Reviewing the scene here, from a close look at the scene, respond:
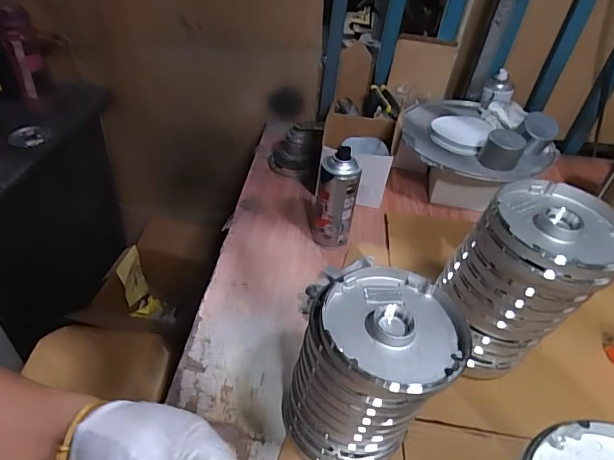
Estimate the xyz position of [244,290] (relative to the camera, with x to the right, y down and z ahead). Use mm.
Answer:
(-97, 93, 678)

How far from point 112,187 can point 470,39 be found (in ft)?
2.886

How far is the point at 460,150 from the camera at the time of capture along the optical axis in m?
0.811

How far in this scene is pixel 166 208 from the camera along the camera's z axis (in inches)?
50.50

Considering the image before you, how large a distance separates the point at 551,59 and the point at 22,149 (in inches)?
41.93

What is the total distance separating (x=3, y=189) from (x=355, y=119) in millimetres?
660

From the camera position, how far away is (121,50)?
0.987 m

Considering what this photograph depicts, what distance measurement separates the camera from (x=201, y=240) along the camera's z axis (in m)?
1.217

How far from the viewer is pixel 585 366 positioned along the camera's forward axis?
2.090 feet

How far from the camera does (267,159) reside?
0.924m

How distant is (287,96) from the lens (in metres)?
1.035

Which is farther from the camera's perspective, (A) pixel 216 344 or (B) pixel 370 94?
(B) pixel 370 94

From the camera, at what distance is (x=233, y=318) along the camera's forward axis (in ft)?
2.098

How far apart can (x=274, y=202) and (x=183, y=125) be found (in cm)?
43.4

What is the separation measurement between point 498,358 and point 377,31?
3.117 feet

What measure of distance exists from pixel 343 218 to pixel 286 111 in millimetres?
445

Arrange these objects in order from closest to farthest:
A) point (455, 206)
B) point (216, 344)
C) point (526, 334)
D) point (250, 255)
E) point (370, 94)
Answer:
point (526, 334), point (216, 344), point (250, 255), point (455, 206), point (370, 94)

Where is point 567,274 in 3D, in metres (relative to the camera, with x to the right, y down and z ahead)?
(0.248, 0.043, 0.451)

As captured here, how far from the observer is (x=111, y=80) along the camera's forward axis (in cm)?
102.7

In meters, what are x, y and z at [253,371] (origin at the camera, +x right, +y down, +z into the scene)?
(-0.070, 0.184, 0.574)

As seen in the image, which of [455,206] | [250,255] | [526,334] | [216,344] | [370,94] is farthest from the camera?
[370,94]

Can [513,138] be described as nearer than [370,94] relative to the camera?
Yes

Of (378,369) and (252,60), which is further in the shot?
(252,60)
